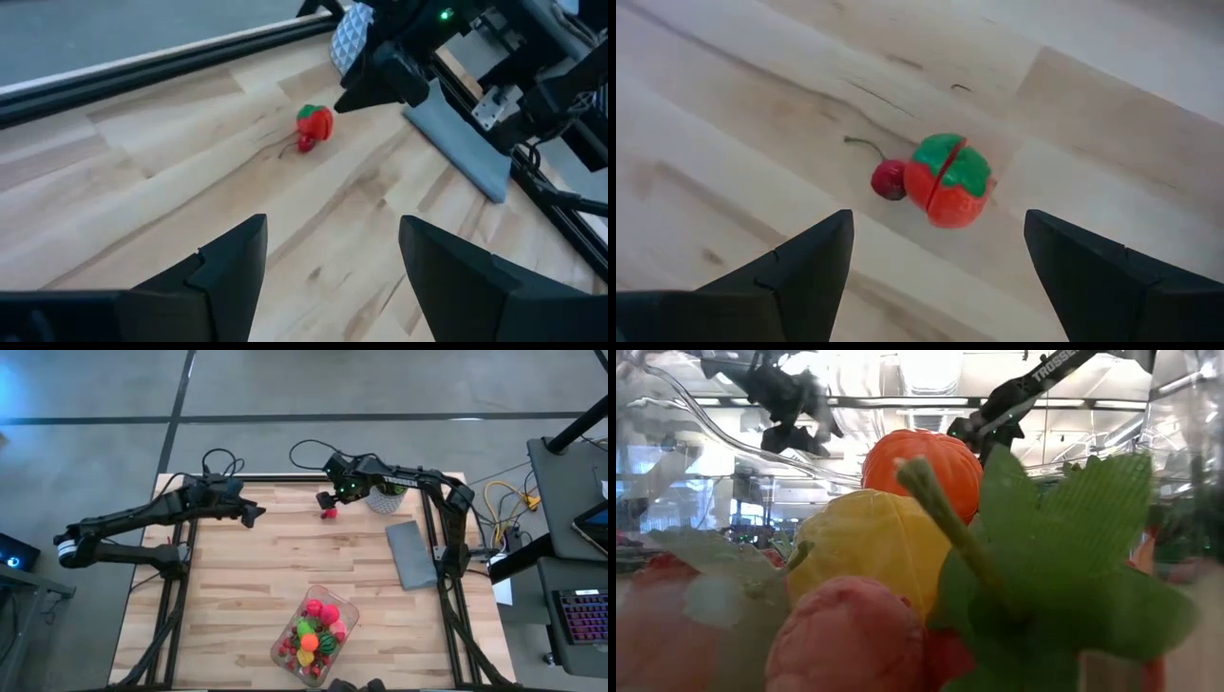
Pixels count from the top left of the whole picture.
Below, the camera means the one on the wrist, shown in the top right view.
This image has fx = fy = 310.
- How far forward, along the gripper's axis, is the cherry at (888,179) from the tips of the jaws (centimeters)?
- 6.4 cm
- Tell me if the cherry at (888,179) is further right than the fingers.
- no
